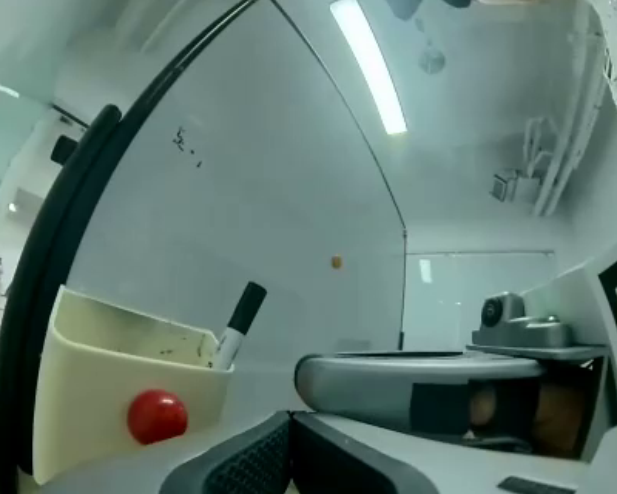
Where in the image do you see the red magnet, and how far from the camera (in cm)?
Answer:
<158, 416>, 7.9 centimetres
Give the pixel coordinates of the marker.
Answer:
<241, 318>
